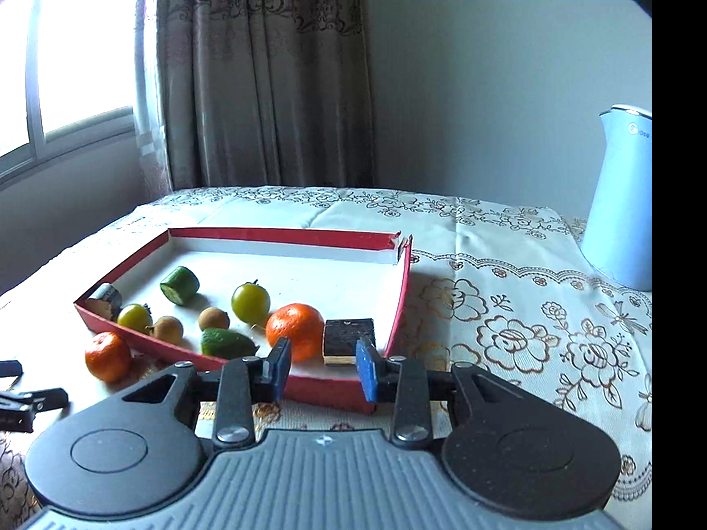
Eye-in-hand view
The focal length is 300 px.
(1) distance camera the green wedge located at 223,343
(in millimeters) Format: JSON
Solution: {"value_mm": 207}
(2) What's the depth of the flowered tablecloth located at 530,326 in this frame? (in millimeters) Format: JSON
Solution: {"value_mm": 228}
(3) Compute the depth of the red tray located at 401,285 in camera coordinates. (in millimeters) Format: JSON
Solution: {"value_mm": 251}
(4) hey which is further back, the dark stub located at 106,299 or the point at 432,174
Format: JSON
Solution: {"value": "point at 432,174"}
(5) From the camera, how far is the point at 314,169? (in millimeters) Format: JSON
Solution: {"value_mm": 1092}
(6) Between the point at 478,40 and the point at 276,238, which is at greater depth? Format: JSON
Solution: {"value": "point at 478,40"}
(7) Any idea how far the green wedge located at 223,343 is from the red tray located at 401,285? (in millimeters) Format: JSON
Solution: {"value_mm": 149}
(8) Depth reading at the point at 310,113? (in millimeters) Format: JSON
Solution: {"value_mm": 1003}
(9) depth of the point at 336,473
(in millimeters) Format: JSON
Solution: {"value_mm": 46}
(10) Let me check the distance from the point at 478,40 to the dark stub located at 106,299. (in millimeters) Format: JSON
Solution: {"value_mm": 1212}
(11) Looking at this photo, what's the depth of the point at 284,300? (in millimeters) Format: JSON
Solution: {"value_mm": 289}
